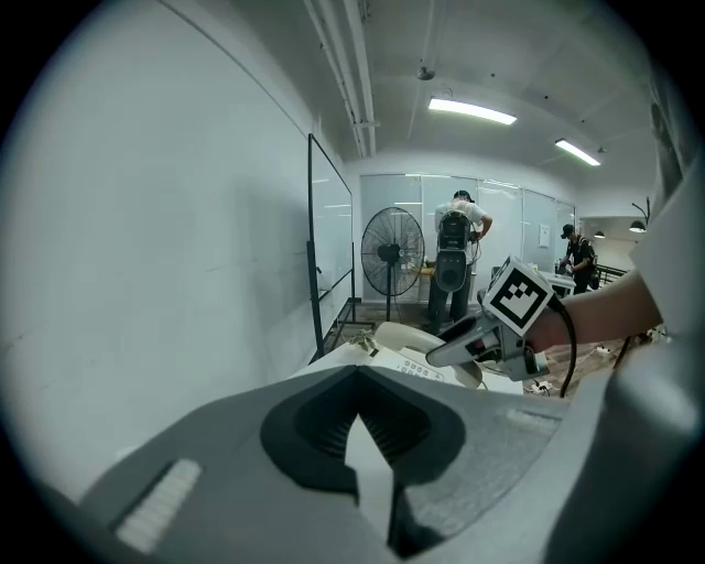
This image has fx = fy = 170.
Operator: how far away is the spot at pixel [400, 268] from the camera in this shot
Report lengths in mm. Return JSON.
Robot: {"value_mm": 1463}
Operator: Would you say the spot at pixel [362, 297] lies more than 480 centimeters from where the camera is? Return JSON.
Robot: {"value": false}
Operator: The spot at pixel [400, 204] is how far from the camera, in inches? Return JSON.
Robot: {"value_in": 102.0}
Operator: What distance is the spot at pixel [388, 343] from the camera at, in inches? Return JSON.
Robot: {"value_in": 11.1}
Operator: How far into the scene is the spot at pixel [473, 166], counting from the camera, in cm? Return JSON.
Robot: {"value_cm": 218.7}
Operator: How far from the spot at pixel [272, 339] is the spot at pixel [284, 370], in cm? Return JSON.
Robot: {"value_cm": 27.9}
